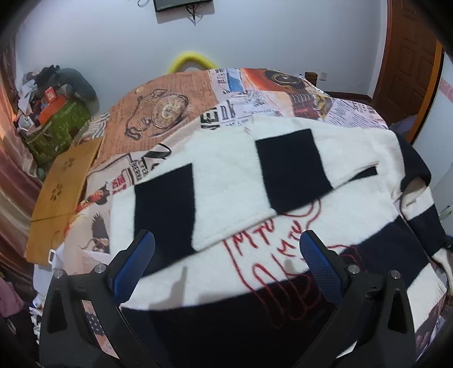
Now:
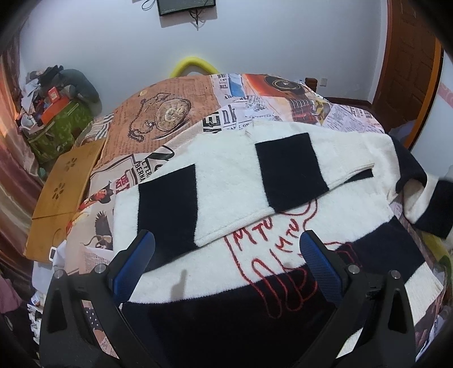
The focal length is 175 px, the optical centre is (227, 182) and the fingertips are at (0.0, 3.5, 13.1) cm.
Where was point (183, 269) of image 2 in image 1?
[182, 275]
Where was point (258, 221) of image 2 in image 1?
[259, 223]
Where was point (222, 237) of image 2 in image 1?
[221, 241]
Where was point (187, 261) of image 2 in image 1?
[185, 266]
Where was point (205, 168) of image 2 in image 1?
[203, 168]
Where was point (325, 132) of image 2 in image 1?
[328, 128]
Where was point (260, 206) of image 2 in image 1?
[261, 207]
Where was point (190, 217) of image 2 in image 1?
[188, 220]
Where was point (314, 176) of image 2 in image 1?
[317, 175]
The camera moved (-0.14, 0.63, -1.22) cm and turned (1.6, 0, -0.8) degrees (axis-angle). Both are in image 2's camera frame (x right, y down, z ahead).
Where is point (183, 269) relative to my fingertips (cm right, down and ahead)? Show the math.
Match in image 1: (182, 275)
Lens distortion: too large to triangulate
Estimated depth ≈ 17.7 cm
Right of the camera ≈ -5.0 cm
Down from the camera ≈ 9.9 cm
From the fingertips = (right, down, depth) − fingertips = (-5.0, 9.9, 17.7) − (0.0, 3.5, 13.1) = (-5.0, 6.4, 4.6) cm
Between the fingers? no
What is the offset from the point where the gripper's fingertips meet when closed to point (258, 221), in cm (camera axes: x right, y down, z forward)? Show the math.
Match in image 1: (259, 223)
Lens distortion: small
With the camera's turn undone = (259, 223) rotated by (-1.6, 0, 0.8) degrees = (259, 229)
Shift in y = 229 − 221 = 8 px, too small to triangulate
Estimated depth ≈ 20.8 cm
Right of the camera = (x − centre x) × depth ÷ focal length = (258 − 227) × 20.8 ÷ 175 = 3.7 cm
Down from the camera = (y − centre y) × depth ÷ focal length = (221 − 182) × 20.8 ÷ 175 = 4.6 cm
From the fingertips = (right, down, depth) − fingertips = (3.7, 4.6, 20.8) − (0.0, 3.5, 13.1) = (3.7, 1.1, 7.7) cm
Between the fingers? no
